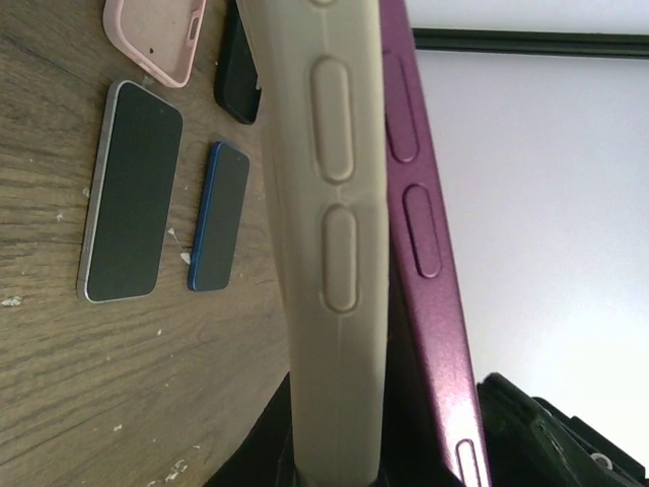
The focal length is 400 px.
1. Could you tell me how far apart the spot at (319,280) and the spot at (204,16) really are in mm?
370 mm
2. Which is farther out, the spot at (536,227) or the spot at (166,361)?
the spot at (536,227)
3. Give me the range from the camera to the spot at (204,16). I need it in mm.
339 mm
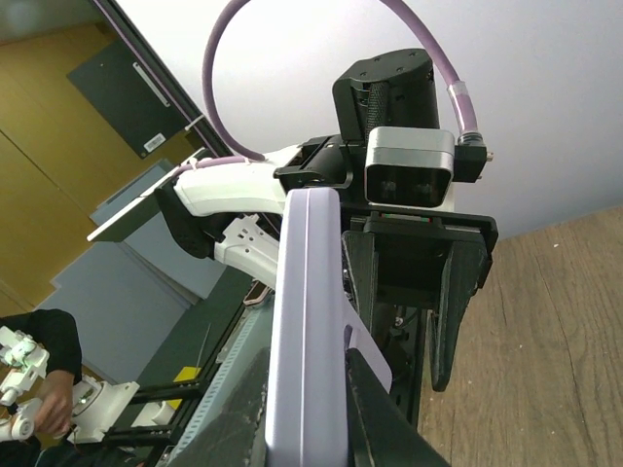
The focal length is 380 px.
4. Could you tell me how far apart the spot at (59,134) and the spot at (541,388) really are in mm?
3948 mm
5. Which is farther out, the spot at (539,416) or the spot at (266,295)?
the spot at (266,295)
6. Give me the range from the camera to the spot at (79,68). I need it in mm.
822 mm
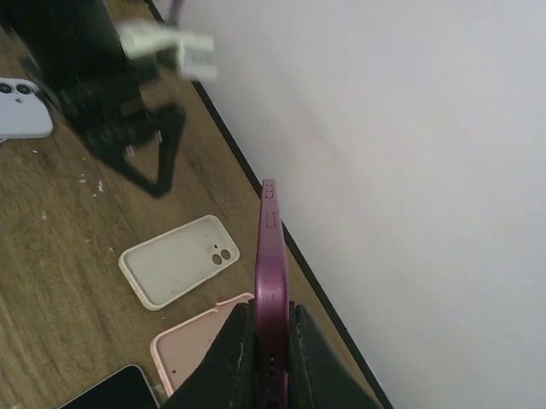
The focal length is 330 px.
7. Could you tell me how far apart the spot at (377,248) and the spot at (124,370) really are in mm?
361 mm
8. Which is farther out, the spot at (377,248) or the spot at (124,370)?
the spot at (377,248)
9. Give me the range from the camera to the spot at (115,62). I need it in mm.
219 mm
